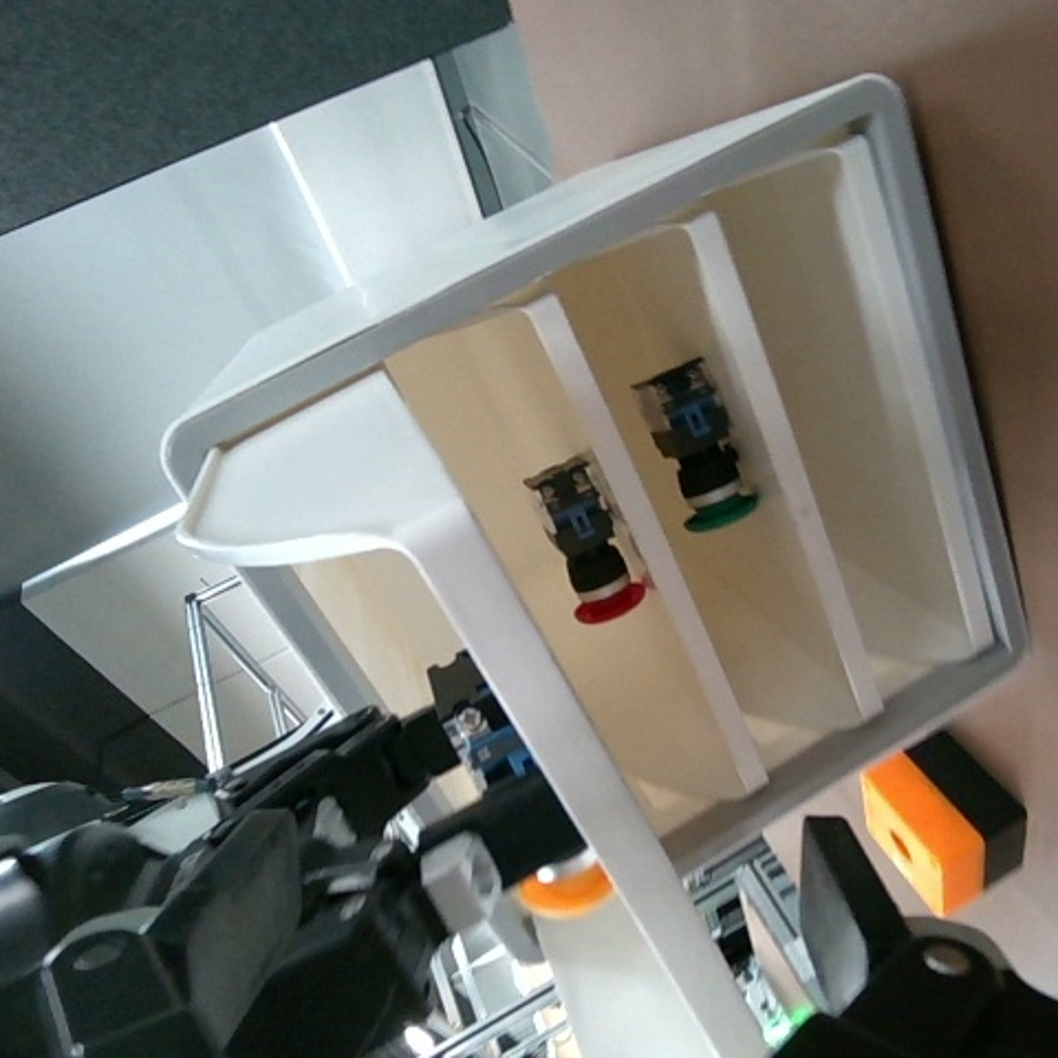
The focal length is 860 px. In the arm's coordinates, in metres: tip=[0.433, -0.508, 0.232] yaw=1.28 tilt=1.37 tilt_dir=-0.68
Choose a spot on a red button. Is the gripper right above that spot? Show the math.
Red button: at (594, 556)
Going straight down, the gripper lands: right of the image
Gap right in the image ≈ -0.117 m
Gap up in the image ≈ -0.220 m
Image right, in the arm's axes = (cos(yaw), sin(yaw)) = (cos(1.28), sin(1.28)) = (0.287, 0.958)
Image up, in the arm's axes = (-sin(yaw), cos(yaw)) = (-0.958, 0.287)
Move = gap right × image right + gap up × image up = -0.117 × (0.287, 0.958) + (-0.220) × (-0.958, 0.287) = (0.177, -0.175) m
New position = tip + move = (0.433, -0.508) + (0.177, -0.175) = (0.610, -0.683) m
Length of the move = √(0.177² + (-0.175)²) = 0.249 m
Lined up (within 0.02 m)? 0.249 ≥ 0.02, so no
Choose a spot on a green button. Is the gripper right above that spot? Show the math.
Green button: at (702, 468)
Going straight down, the gripper lands: right of the image
Gap right in the image ≈ -0.123 m
Gap up in the image ≈ -0.196 m
Image right, in the arm's axes = (cos(yaw), sin(yaw)) = (cos(1.28), sin(1.28)) = (0.287, 0.958)
Image up, in the arm's axes = (-sin(yaw), cos(yaw)) = (-0.958, 0.287)
Move = gap right × image right + gap up × image up = -0.123 × (0.287, 0.958) + (-0.196) × (-0.958, 0.287) = (0.152, -0.174) m
New position = tip + move = (0.433, -0.508) + (0.152, -0.174) = (0.585, -0.682) m
Length of the move = √(0.152² + (-0.174)²) = 0.231 m
Lined up (within 0.02 m)? 0.231 ≥ 0.02, so no
